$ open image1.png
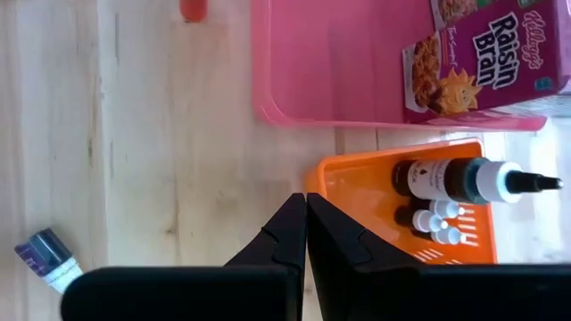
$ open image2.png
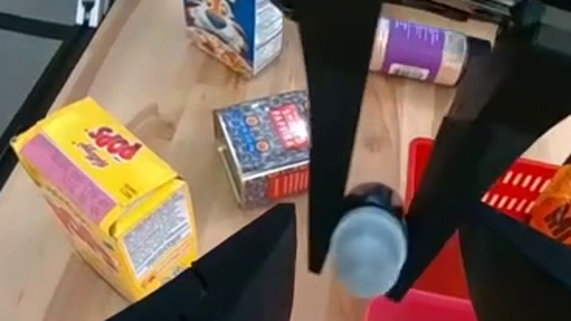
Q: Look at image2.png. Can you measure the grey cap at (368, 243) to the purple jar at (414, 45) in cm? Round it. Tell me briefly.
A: Just about 34 cm.
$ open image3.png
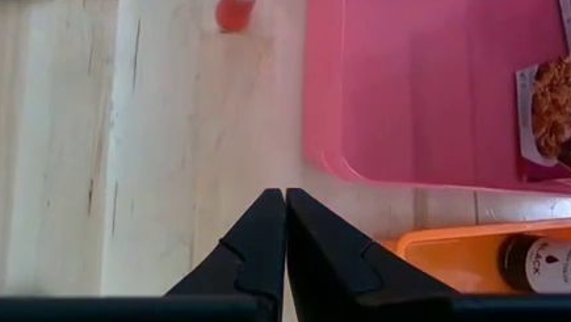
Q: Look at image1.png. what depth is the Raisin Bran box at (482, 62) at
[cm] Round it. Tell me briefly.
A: It's roughly 21 cm from the lens.
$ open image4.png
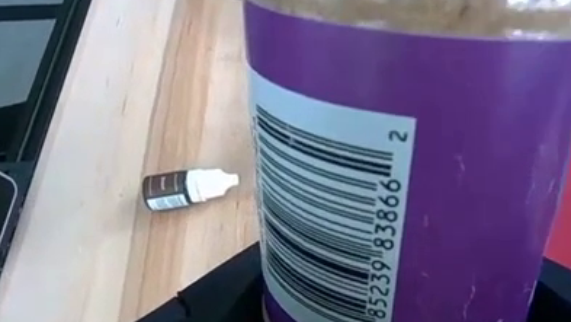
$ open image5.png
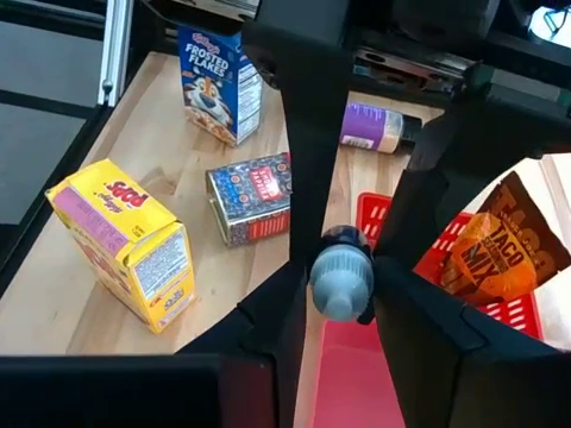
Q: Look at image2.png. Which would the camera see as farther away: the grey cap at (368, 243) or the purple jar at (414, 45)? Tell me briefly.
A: That's the purple jar.
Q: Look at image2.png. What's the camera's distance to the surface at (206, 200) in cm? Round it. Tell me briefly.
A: 37 cm, roughly.
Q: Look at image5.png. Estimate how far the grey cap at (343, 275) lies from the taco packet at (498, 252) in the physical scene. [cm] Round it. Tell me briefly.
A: approx 26 cm
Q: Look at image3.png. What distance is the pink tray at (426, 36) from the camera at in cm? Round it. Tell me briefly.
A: 28 cm.
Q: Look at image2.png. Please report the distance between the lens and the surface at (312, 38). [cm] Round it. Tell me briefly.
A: Roughly 11 cm from the viewpoint.
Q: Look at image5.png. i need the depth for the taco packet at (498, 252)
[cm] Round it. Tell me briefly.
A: 30 cm from the camera.
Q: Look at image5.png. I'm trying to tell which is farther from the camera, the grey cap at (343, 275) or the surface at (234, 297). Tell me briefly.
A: The surface at (234, 297) is more distant.
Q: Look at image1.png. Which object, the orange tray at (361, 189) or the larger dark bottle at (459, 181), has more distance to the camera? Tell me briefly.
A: The orange tray is deeper.
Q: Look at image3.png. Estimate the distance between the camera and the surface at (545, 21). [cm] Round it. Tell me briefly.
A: About 31 cm from the camera.
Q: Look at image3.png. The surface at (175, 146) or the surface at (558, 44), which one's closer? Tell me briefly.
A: The surface at (175, 146) is nearer the lens.
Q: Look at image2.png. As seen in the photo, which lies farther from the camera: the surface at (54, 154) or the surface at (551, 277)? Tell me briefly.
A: the surface at (54, 154)
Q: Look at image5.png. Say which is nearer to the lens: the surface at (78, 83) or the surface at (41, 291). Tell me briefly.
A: The surface at (41, 291) is closer.
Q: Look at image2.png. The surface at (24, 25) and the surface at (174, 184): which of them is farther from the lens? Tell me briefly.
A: the surface at (24, 25)
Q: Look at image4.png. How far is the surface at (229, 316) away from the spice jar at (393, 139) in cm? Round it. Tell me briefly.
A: My estimate is 4 cm.
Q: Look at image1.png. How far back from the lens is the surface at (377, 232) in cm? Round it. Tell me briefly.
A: Close to 26 cm.
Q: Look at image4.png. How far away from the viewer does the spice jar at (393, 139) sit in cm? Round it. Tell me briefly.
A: The spice jar at (393, 139) sits about 5 cm away.
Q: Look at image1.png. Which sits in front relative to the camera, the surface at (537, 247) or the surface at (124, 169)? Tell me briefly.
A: Pretty sure it's the surface at (124, 169).
